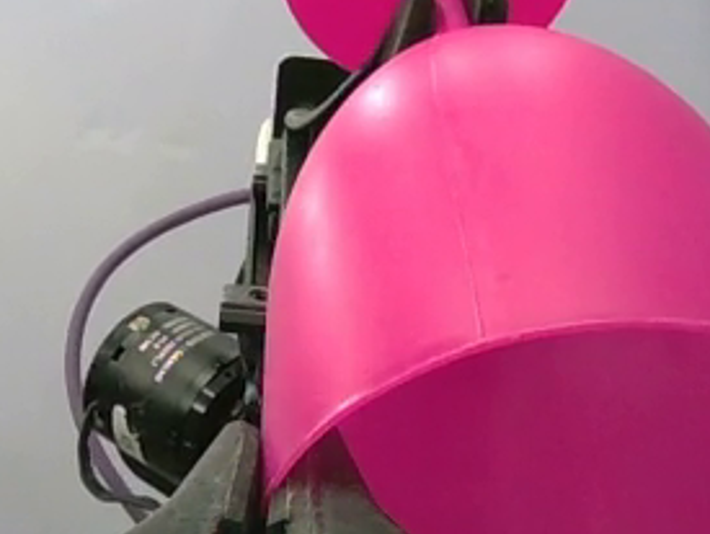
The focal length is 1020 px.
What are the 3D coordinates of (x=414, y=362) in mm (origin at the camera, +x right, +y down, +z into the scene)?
(7, 11, 117)

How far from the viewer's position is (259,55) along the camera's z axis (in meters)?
0.844

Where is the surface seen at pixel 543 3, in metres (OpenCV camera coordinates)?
(0.046, -0.064, 0.253)

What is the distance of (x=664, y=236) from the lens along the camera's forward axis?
0.121 meters

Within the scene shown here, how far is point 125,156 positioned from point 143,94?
53mm

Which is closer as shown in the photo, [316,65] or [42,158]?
[316,65]

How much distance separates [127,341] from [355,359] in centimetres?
24.4

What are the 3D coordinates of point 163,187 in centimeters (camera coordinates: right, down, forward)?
(-16.0, -6.6, 85.0)

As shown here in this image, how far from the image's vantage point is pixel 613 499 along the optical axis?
0.538 ft

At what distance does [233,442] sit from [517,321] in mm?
39

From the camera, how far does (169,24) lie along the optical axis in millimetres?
842

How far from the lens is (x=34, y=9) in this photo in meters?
0.840

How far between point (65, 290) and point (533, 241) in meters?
0.779

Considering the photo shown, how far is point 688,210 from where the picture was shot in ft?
0.417

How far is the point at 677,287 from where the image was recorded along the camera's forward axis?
0.377 ft

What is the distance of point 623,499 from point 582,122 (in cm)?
6.4

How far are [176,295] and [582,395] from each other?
708 mm

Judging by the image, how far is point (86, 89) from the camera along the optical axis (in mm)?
844

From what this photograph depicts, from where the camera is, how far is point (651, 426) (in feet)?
0.547
